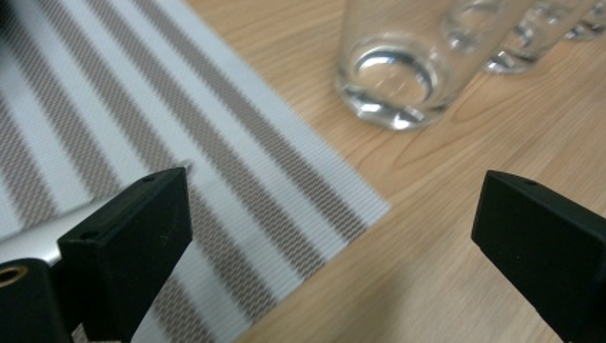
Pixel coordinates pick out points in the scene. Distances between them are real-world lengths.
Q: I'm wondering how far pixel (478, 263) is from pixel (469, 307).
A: 1.9 cm
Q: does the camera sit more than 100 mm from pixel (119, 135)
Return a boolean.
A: True
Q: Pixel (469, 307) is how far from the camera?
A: 11.6 cm
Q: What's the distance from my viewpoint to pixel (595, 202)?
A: 14.7 cm
